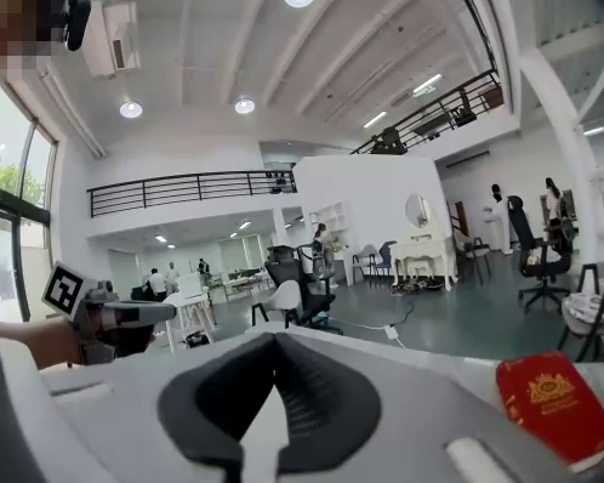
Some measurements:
Please report how much more distance separates the camera from the spot at (340, 103) than from the spot at (386, 246). Tell me briefly.
Answer: by 2.76 m
I'm trying to tell which is farther from the camera, the spot at (394, 117) or the spot at (393, 279). Tell me briefly.
Answer: The spot at (394, 117) is farther.
Taking depth into account, what's the distance between the spot at (386, 246) and the spot at (393, 279)? Tell me briefly.
Answer: The distance is about 0.73 m.
Could you estimate how far the spot at (210, 165) is from the camera? Tell me briefly.
Answer: Looks like 4.77 m.
which is deeper the spot at (135, 132) or the spot at (429, 165)
Tell me briefly.
Answer: It's the spot at (135, 132).
Give the 3D distance separating the spot at (429, 165) and the spot at (394, 117). Tell me briefly.
Answer: Straight line: 6.27 m.
